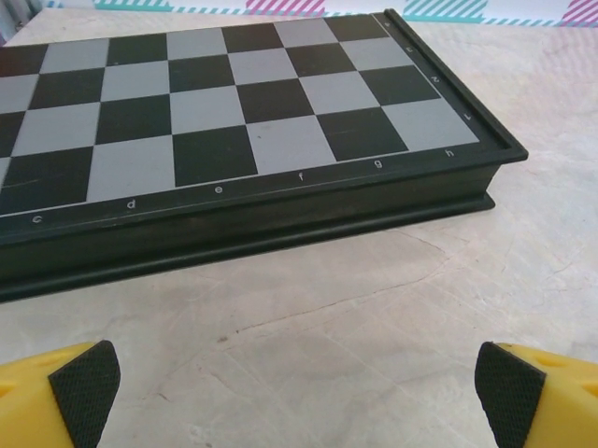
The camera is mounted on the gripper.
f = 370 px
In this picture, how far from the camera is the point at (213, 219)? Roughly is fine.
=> 7 inches.
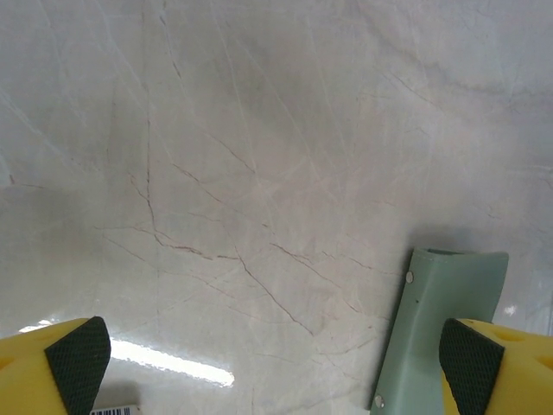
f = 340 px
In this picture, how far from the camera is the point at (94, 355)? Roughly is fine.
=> 3 inches.
